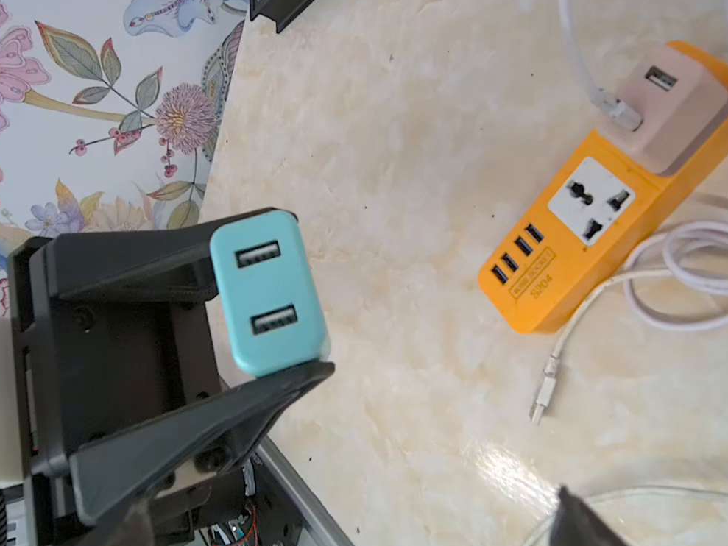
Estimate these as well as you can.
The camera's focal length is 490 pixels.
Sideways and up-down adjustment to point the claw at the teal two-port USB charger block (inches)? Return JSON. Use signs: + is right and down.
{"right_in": -0.9, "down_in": -0.9}

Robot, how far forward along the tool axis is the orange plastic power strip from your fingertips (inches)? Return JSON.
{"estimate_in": 6.9}

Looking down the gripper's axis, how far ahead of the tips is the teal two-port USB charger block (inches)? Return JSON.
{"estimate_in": 1.8}

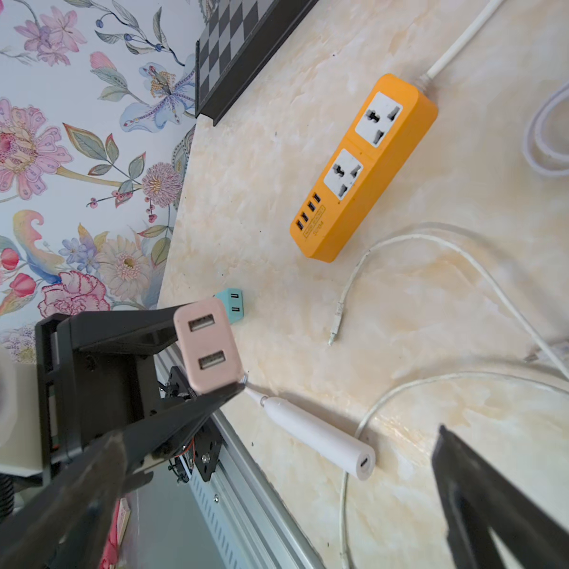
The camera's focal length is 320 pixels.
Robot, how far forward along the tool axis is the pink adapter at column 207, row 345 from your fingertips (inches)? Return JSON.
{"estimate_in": 2.2}

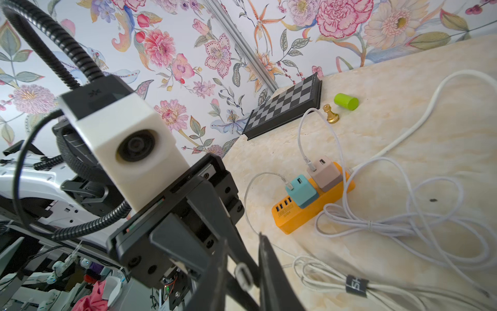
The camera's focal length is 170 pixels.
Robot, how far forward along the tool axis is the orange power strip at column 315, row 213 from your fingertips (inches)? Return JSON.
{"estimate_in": 7.0}

